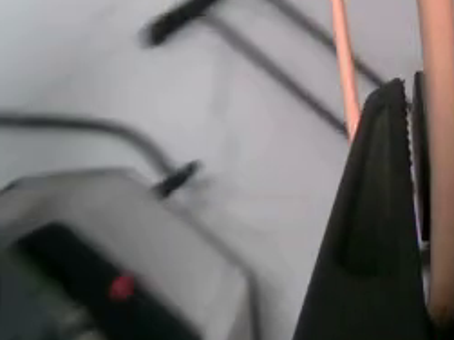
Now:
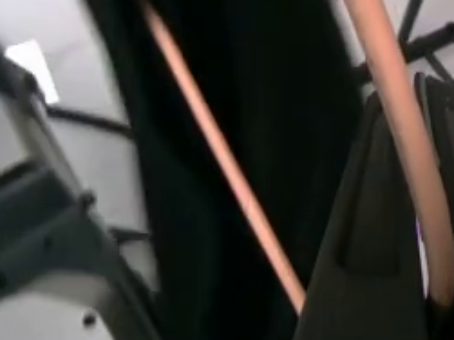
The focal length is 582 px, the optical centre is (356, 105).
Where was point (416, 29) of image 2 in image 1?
out of view
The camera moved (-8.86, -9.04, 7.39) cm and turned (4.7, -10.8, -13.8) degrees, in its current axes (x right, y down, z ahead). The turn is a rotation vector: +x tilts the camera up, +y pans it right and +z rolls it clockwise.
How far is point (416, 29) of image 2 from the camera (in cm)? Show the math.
In image 1: out of view, so can't triangulate
Depth by eye ~ 133.4 cm
